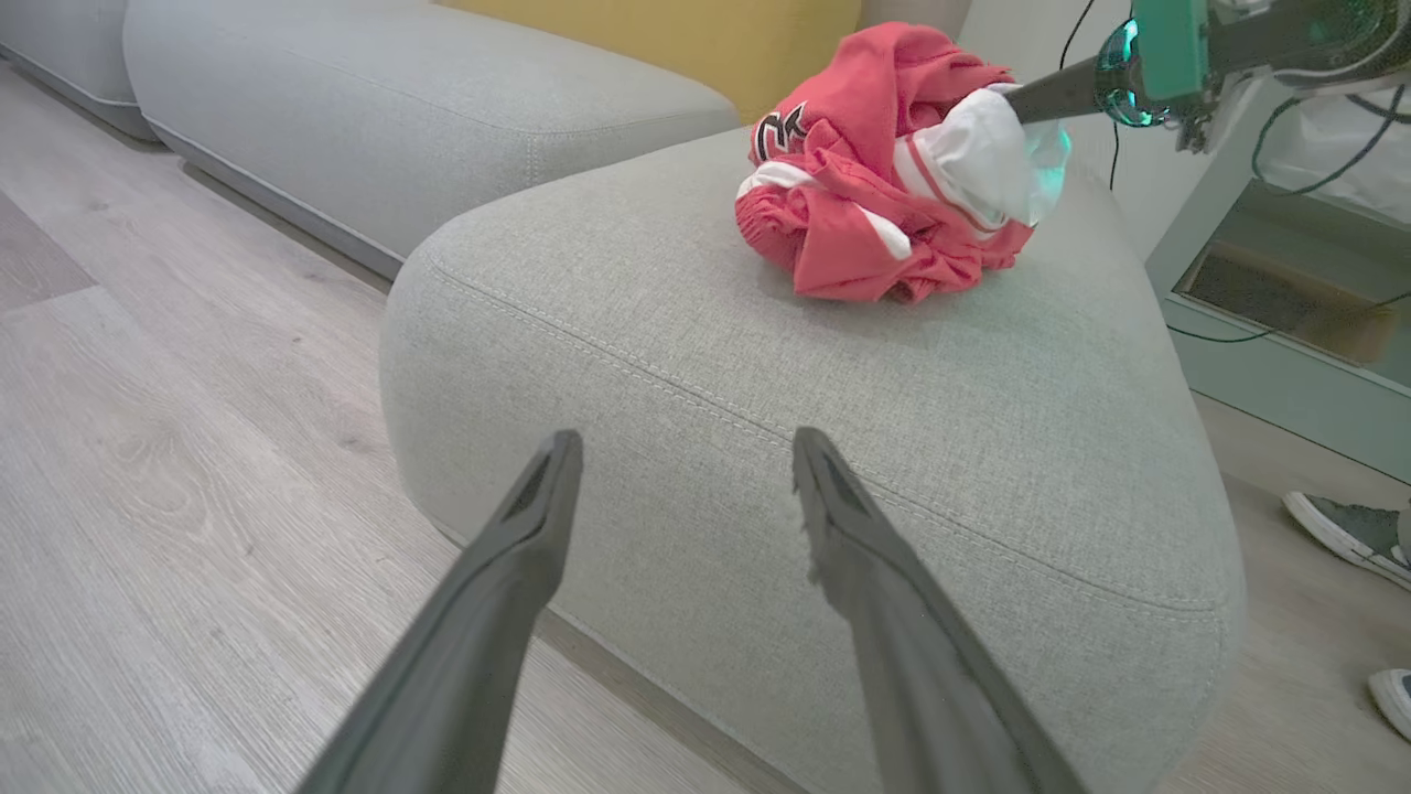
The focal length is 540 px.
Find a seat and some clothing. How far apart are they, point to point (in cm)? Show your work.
Seat: at (991, 419), depth ≈ 28.5 cm
Clothing: at (870, 208), depth ≈ 29.1 cm
Difference in the image plane ≈ 13.0 cm
Depth difference = 29.1 - 28.5 = 0.6 cm
Total distance = sqrt(difference in the image plane^2 + depth difference^2) = sqrt(13.0^2 + 0.6^2) = 13.0 cm
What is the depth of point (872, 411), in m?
0.282
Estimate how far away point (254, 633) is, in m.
0.454
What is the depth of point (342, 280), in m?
0.906
